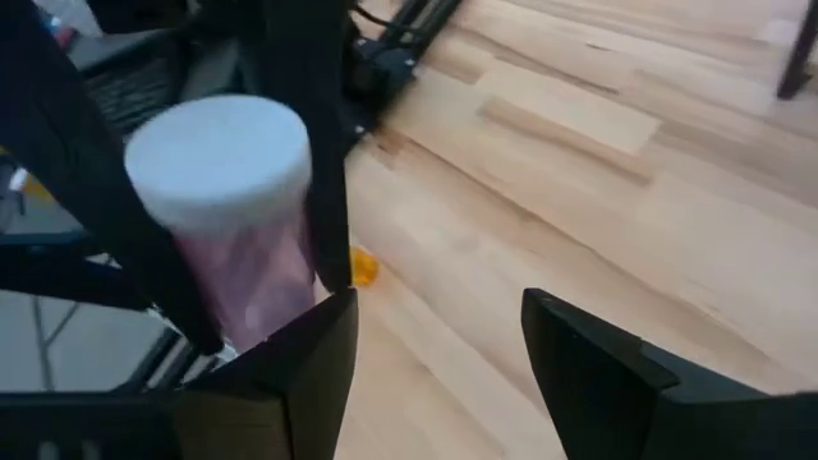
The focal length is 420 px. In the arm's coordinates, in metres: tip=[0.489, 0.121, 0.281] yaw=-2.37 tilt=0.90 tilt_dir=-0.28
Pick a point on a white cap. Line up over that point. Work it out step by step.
White cap: pixel (220, 159)
Where the gripper would land: (444, 304)
Gap right in the image ≈ -0.002 m
Gap up in the image ≈ 0.008 m
Image right, in the arm's axes = (cos(yaw), sin(yaw)) = (cos(-2.37), sin(-2.37)) = (-0.717, -0.697)
Image up, in the arm's axes = (-sin(yaw), cos(yaw)) = (0.697, -0.717)
Move = gap right · image right + gap up · image up = -0.002 · (-0.717, -0.697) + 0.008 · (0.697, -0.717) = (0.007, -0.004) m
Goal = tip + move = (0.489, 0.121) + (0.007, -0.004) = (0.496, 0.117) m
Distance to move = √(0.007² + (-0.004)²) = 0.008 m
Lined up before the move (within 0.02 m)? 0.008 < 0.02, so yes
